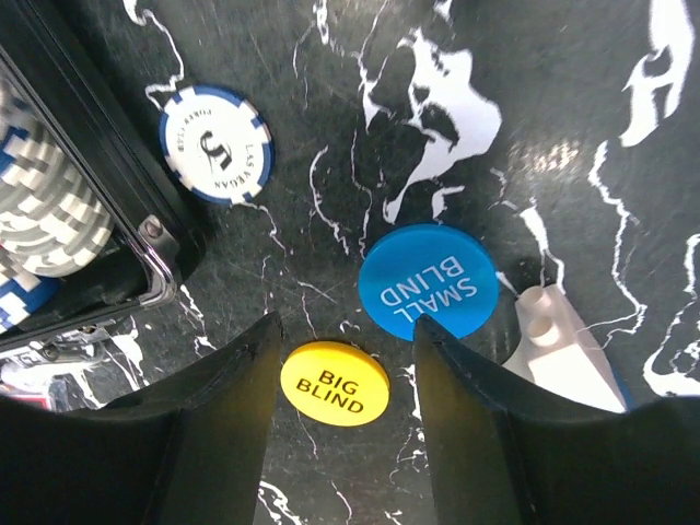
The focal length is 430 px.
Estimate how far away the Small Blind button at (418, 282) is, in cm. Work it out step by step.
True span ≈ 4.9 cm
Opposite edges: (357, 285), (497, 279)
Span in pixels = sqrt((497 - 357)^2 + (285 - 279)^2) = 140 px
Depth = focal length * true span / span in pixels = 430 * 4.9 / 140 = 15.1 cm
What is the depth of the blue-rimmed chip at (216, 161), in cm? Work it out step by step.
True span ≈ 3.9 cm
Opposite edges: (216, 88), (216, 201)
Span in pixels = 201 - 88 = 113 px
Depth = focal length * true span / span in pixels = 430 * 3.9 / 113 = 14.8 cm
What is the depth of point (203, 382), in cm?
8.5
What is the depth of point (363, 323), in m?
0.177
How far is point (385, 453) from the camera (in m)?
0.222
